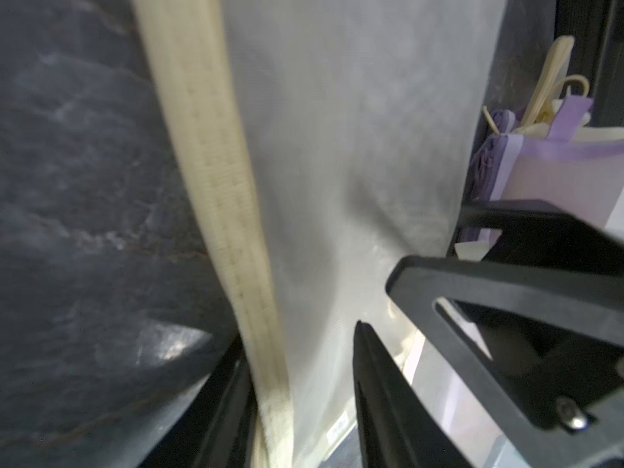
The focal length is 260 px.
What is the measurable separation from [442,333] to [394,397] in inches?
1.63

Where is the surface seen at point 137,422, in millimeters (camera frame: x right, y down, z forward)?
(-50, 50, 74)

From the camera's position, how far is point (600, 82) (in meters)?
0.235

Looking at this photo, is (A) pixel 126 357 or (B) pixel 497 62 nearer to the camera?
(A) pixel 126 357

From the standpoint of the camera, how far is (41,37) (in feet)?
0.137

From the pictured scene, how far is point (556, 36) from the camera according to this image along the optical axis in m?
0.226

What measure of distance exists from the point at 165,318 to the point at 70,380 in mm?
22

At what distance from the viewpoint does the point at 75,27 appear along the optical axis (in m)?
0.044

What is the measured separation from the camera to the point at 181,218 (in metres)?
0.066

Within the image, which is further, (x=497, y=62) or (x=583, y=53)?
(x=583, y=53)

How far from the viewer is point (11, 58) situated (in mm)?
40

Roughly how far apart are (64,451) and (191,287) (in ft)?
0.150

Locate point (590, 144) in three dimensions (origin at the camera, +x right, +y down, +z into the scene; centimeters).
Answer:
(17.3, -5.2, 16.8)

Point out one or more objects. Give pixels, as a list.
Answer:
- pale mesh pencil pouch (349, 162)

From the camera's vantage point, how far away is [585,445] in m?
0.082

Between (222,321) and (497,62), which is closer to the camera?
(222,321)

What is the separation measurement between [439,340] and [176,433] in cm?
8.5

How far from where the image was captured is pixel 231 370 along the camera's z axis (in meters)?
0.069
